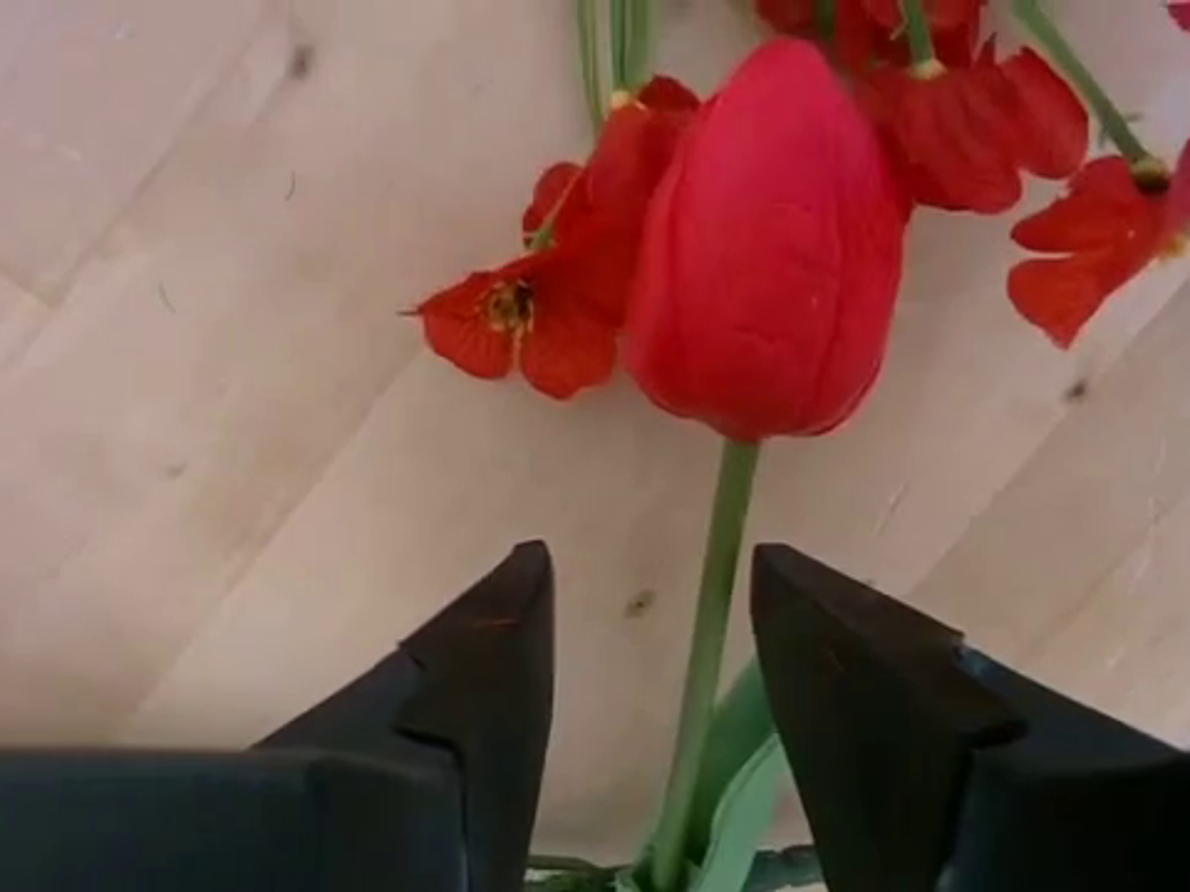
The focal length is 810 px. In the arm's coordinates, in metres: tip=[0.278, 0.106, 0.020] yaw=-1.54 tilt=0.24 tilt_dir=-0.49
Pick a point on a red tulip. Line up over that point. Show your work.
Red tulip: pixel (764, 236)
Going straight down, the gripper lands at: (619, 542)
Gap right in the picture ≈ 0.009 m
Gap up in the picture ≈ 0.045 m
Picture right, in the arm's axes = (cos(yaw), sin(yaw)) = (cos(-1.54), sin(-1.54)) = (0.031, -1.000)
Picture up, in the arm's axes = (-sin(yaw), cos(yaw)) = (1.000, 0.031)
Move = gap right × picture right + gap up × picture up = 0.009 × (0.031, -1.000) + 0.045 × (1.000, 0.031) = (0.045, -0.008) m
Target = tip + move = (0.278, 0.106) + (0.045, -0.008) = (0.323, 0.098) m
Length of the move = √(0.045² + (-0.008)²) = 0.046 m
Lined up to begin with (within 0.02 m)? 0.046 ≥ 0.02, so no
